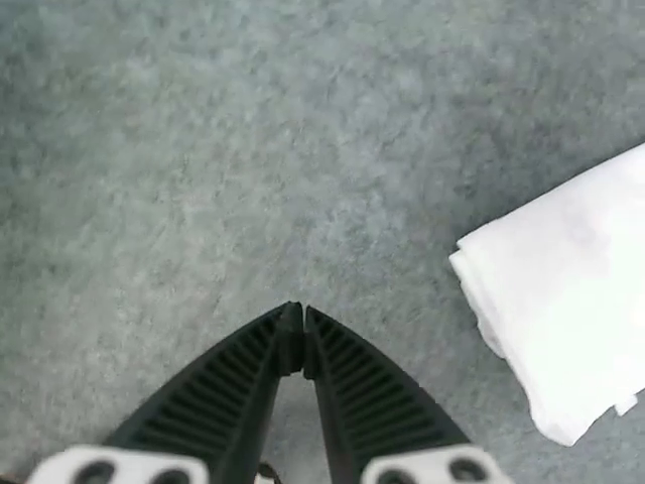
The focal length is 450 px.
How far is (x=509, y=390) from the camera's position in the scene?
0.289 m

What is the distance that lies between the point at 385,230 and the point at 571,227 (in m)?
0.104

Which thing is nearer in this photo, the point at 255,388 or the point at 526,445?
the point at 255,388

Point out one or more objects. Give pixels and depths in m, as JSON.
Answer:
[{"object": "folded white shirt", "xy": [569, 304], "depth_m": 0.257}]

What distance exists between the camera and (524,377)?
0.843 feet

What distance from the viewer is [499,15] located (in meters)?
0.255

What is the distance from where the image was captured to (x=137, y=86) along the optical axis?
9.56 inches

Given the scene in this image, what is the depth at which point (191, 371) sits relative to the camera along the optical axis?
9.9 cm

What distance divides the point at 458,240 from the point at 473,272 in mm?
21

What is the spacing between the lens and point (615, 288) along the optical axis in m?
0.261

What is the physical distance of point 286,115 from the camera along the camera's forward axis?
0.827 feet

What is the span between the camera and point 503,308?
253 mm

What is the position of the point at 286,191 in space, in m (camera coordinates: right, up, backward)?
(-0.026, 0.029, -0.258)

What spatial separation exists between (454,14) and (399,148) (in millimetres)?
78

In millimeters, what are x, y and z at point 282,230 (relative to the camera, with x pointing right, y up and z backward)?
(-29, 7, -261)

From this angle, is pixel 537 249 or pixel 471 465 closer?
pixel 471 465

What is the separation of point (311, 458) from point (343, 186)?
16.9 centimetres

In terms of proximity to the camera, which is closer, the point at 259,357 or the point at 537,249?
the point at 259,357
